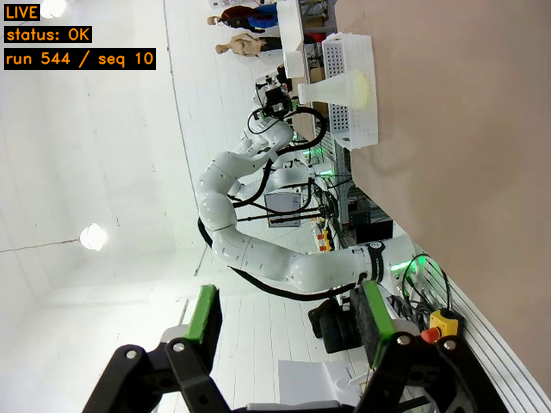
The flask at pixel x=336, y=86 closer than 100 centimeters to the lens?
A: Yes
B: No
A
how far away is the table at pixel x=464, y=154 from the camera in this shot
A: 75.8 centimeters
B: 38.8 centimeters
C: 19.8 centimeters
B
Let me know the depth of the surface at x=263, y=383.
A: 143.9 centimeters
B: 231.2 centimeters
B
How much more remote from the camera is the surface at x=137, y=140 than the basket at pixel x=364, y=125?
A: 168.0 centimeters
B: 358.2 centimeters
B
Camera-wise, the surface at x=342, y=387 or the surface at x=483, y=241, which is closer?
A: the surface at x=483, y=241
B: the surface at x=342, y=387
A
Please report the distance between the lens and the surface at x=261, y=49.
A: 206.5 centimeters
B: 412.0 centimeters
B
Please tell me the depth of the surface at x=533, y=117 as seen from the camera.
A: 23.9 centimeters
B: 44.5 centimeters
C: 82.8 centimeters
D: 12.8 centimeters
A
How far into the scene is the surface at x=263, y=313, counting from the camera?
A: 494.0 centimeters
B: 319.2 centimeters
B
